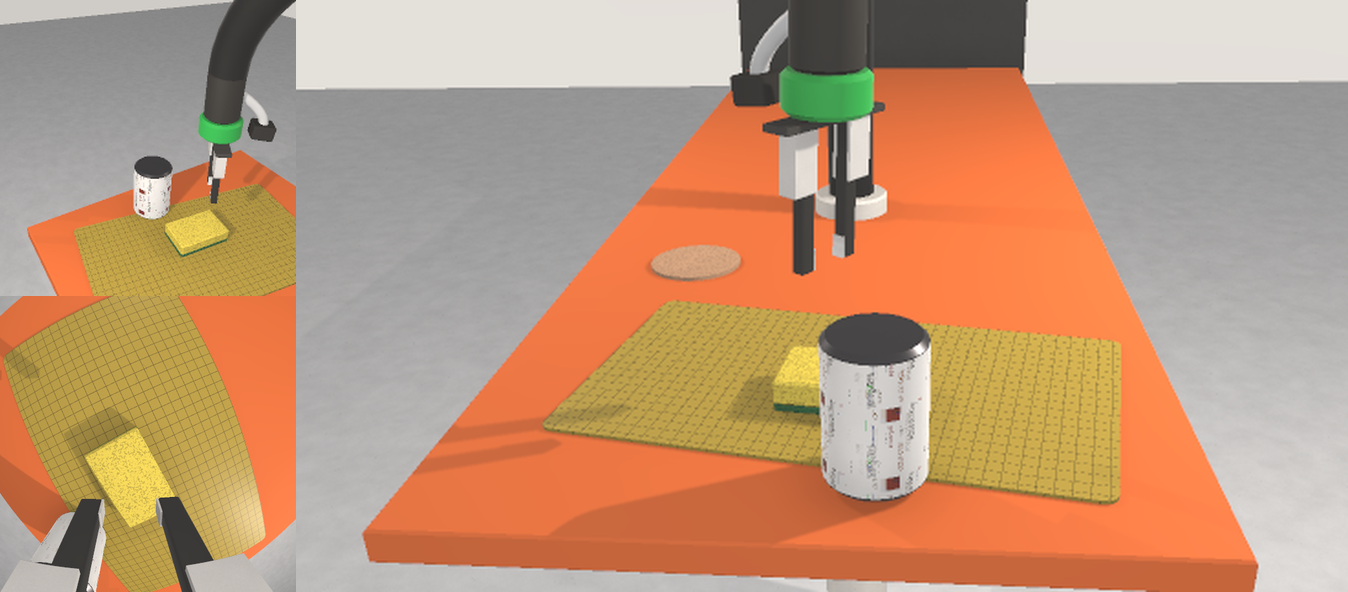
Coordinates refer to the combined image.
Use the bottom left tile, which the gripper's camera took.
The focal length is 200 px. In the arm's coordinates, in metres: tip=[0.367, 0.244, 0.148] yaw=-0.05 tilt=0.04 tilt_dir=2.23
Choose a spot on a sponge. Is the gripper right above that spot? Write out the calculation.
Sponge: pixel (129, 476)
Going straight down, the gripper lands at: (131, 468)
Gap right in the picture: about -0.002 m
Gap up in the picture: about -0.008 m
Picture right, in the arm's axes = (cos(yaw), sin(yaw)) = (cos(-0.05), sin(-0.05)) = (0.999, -0.050)
Picture up, in the arm's axes = (-sin(yaw), cos(yaw)) = (0.050, 0.999)
Move = gap right * picture right + gap up * picture up = -0.002 * (0.999, -0.050) + (-0.008) * (0.050, 0.999) = (-0.002, -0.008) m
Target = tip + move = (0.367, 0.244) + (-0.002, -0.008) = (0.365, 0.236) m
Length of the move = sqrt((-0.002)^2 + (-0.008)^2) = 0.008 m
Lined up (within 0.02 m)? 0.008 < 0.02, so yes
